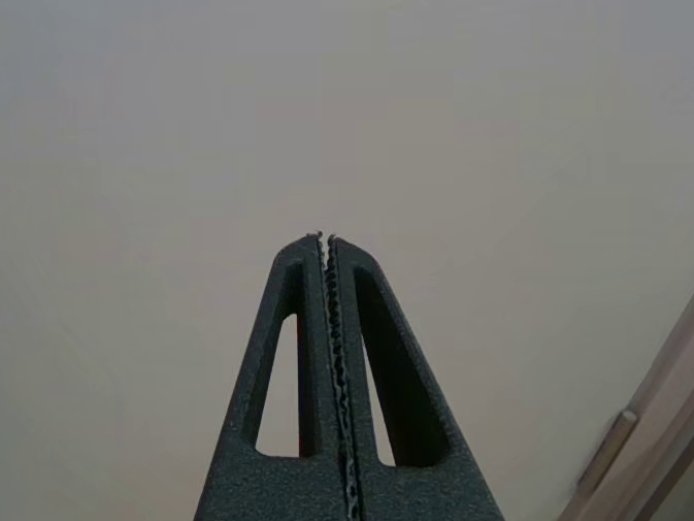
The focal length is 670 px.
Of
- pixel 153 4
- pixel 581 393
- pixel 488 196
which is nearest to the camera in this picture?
pixel 153 4

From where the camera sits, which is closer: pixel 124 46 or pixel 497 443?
pixel 124 46

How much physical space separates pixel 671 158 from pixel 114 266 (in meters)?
0.44

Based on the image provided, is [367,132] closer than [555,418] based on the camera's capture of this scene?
Yes

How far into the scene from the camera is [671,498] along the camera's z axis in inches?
28.63

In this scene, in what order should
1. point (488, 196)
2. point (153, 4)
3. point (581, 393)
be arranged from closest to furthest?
point (153, 4)
point (488, 196)
point (581, 393)

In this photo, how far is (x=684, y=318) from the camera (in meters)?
0.62

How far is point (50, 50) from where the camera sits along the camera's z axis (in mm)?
438

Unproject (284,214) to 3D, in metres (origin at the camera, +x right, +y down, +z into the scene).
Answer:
(-0.052, -0.036, 0.527)

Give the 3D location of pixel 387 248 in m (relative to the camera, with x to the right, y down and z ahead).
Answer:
(0.030, -0.009, 0.553)

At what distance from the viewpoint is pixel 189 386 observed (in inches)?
24.41

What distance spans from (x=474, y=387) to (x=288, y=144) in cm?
30.8

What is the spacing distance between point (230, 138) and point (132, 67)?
0.09m

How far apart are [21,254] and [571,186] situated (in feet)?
1.46

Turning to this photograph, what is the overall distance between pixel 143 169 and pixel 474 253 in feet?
0.90

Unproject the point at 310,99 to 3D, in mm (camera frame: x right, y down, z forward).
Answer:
(-28, -114, 478)

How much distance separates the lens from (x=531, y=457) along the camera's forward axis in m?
0.72

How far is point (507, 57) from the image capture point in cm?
47.6

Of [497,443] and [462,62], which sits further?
[497,443]

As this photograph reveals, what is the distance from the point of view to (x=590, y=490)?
74.1 centimetres

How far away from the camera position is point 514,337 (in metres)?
0.62

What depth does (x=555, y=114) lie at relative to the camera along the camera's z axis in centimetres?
50.2

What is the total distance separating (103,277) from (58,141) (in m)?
0.12
